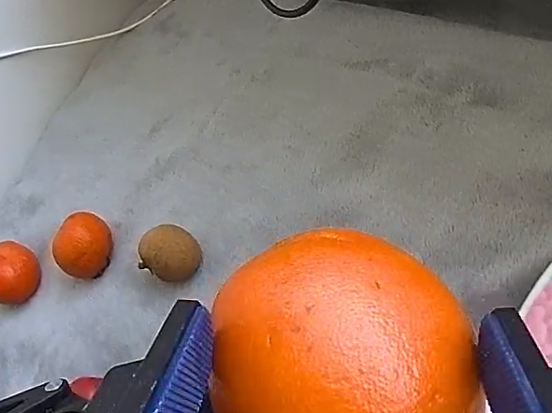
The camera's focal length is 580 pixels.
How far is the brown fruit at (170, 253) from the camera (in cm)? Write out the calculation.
Real size ~ 3.1 cm
Edges: (142, 236), (197, 270)
Size in the image = sqrt((197 - 142)**2 + (270 - 236)**2) = 65 px
Distance from the camera = focal length * real size / size in the image = 580 * 3.1 / 65 = 27.7 cm
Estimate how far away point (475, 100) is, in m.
0.247
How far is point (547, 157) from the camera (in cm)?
21.8
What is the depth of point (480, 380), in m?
0.116
